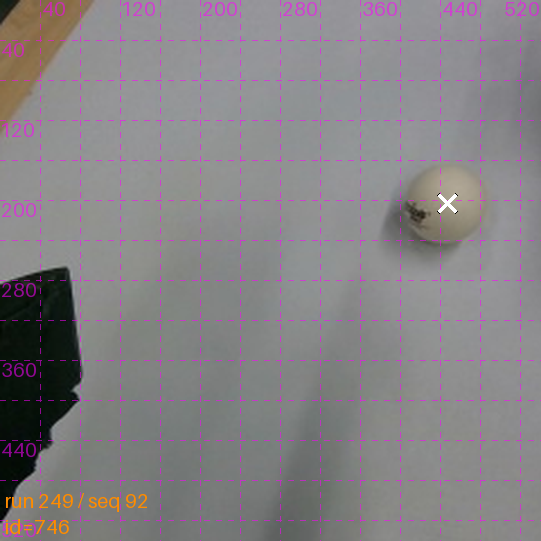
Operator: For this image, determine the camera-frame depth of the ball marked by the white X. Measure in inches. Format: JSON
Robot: {"value_in": 9.2}
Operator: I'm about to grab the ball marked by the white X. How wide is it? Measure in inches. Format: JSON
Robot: {"value_in": 1.5}
